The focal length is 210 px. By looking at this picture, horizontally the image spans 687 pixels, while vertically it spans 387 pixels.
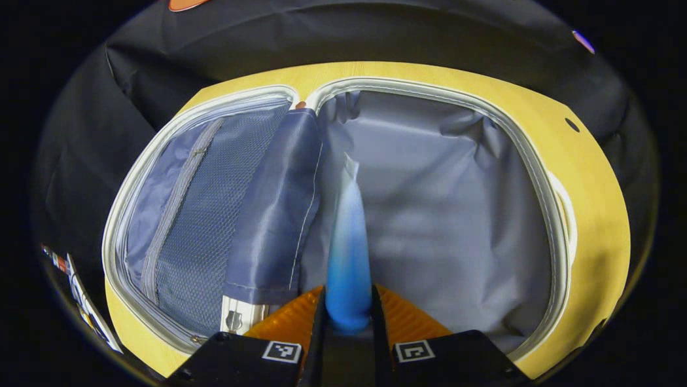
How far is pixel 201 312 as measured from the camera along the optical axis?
0.097 metres

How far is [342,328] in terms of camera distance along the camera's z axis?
0.097 metres

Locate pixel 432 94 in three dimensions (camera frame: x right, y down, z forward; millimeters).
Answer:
(90, -118, 179)

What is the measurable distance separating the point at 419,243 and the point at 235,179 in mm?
162

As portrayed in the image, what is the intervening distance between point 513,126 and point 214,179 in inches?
11.20

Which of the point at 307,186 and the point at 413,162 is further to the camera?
the point at 413,162

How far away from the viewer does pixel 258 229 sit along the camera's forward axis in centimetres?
10.8

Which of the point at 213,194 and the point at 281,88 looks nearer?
the point at 213,194

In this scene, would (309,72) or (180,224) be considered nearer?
(180,224)

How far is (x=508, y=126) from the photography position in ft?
0.482

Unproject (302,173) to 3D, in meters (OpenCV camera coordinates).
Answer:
(-0.028, -0.015, 0.140)

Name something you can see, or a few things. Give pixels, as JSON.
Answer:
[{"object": "open white hard-shell suitcase", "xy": [544, 192]}, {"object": "pale wooden table", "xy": [597, 226]}]

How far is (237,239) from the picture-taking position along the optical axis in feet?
0.345

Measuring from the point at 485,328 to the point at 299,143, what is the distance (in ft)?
0.733

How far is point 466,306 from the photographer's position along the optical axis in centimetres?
12.0

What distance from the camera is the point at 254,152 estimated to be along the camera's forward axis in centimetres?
16.8

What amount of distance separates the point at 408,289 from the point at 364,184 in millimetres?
107

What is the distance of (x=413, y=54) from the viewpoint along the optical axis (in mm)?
326
